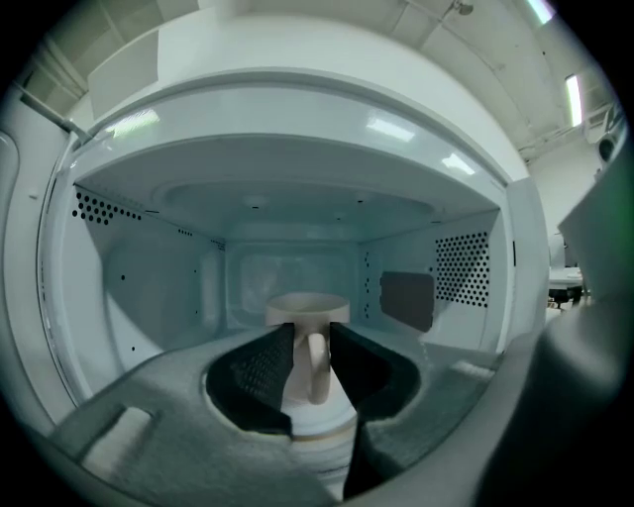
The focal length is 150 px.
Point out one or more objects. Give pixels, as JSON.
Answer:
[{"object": "cup", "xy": [308, 307]}]

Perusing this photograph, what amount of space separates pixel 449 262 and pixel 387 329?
143 mm

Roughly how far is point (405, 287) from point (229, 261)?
0.311m

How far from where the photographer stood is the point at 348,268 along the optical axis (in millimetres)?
311

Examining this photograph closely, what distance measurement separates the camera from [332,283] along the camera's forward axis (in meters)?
0.303

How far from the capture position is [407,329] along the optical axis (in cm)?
16.5

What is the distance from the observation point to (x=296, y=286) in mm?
294

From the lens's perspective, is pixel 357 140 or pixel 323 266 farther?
pixel 323 266

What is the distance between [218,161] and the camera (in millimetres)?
47

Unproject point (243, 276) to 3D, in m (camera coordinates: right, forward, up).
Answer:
(-0.142, 0.282, -0.052)

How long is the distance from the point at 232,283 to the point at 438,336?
33.6 cm

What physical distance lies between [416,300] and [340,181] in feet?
0.574

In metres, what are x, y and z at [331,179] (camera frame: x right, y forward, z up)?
(0.008, 0.065, 0.033)

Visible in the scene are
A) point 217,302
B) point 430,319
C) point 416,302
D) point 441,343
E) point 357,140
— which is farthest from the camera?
point 217,302

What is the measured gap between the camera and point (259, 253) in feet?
0.951

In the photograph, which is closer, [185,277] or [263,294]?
[185,277]

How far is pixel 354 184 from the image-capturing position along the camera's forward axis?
0.225 ft

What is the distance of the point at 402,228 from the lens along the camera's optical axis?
0.168m
